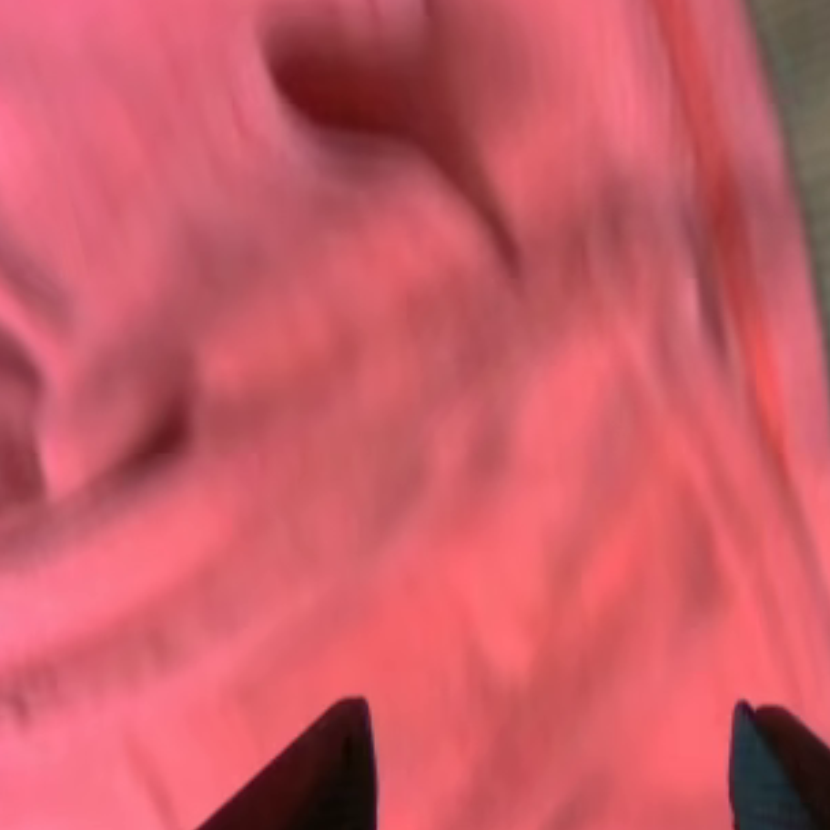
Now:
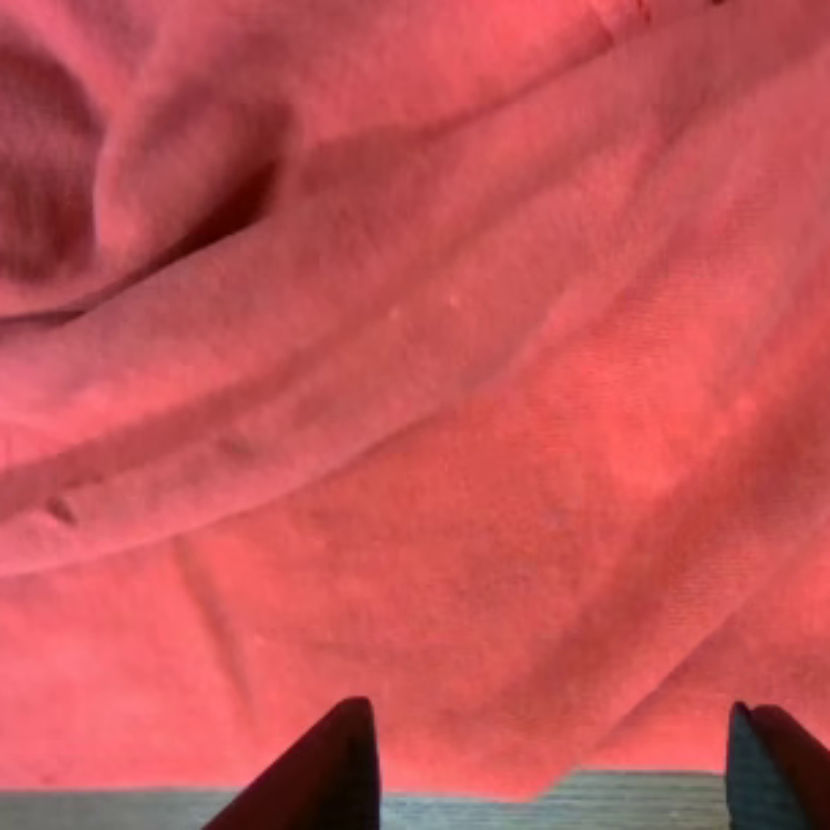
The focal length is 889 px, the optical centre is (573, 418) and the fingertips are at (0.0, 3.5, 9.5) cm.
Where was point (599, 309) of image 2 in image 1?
[452, 516]
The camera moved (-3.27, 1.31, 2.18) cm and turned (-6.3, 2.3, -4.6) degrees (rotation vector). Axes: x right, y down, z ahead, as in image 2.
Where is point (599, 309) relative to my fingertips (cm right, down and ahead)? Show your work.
In image 1: (452, 516)
Lens distortion: small
Corrected for the turn = (452, 516) rotated by (6.3, -2.3, 4.6) degrees = (413, 407)
Disparity in x = 413 − 599 = -186 px
Pixels from centre = 413 − 573 = -160 px
Depth = (focal length × move right − pixels from centre × move ahead) ÷ disparity = (889 × (-3.27) − (-160) × 2.18) ÷ (-186) = (-2907.03 − (-348.8)) ÷ (-186) = -2558.23 ÷ (-186) = 13.8 cm
Right of the camera = (x − centre x) × depth ÷ focal length = (599 − 573) × 13.8 ÷ 889 = 0.4 cm
Down from the camera = (y − centre y) × depth ÷ focal length = (309 − 418) × 13.8 ÷ 889 = -1.7 cm
Offset = (right, down, depth) − fingertips = (0.4, -1.7, 13.8) − (0.0, 3.5, 9.5) = (0.4, -5.2, 4.3) cm
Between the fingers? no
